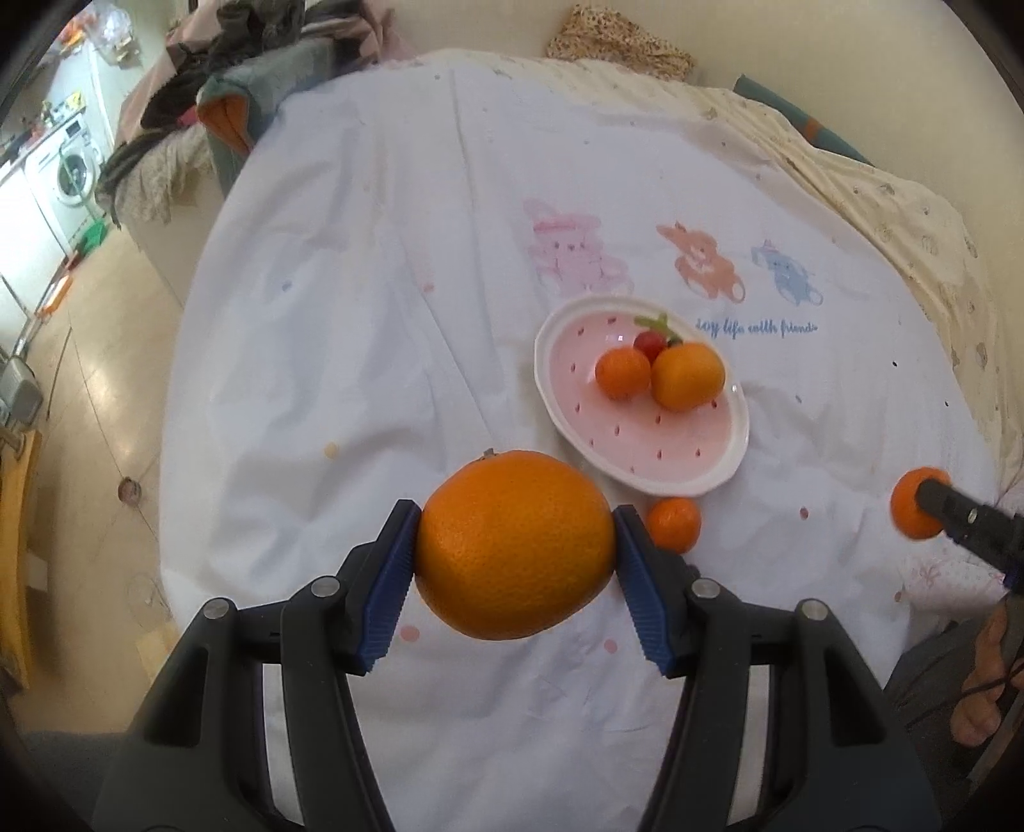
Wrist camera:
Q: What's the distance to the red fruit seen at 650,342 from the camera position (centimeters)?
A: about 32.8 centimeters
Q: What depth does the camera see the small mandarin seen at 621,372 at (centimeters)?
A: about 29.6 centimeters
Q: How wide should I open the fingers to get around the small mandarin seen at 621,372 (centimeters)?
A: about 4.5 centimeters
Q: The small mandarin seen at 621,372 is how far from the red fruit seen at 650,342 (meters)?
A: about 0.058 meters
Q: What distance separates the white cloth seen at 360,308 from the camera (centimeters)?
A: about 30.2 centimeters
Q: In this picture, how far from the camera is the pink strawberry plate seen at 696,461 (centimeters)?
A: about 29.7 centimeters
